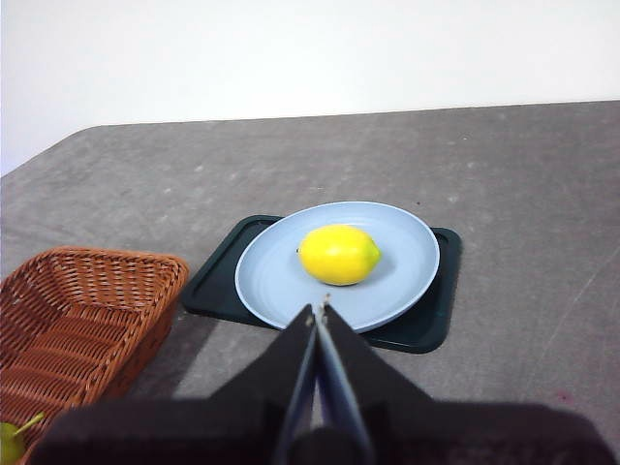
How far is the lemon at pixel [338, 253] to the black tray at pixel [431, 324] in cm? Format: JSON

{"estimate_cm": 9.9}

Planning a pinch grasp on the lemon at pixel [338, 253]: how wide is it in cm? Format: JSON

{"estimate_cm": 6.6}

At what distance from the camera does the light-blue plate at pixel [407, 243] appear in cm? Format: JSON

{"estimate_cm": 44.2}

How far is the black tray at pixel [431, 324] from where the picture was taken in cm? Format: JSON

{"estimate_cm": 36.9}

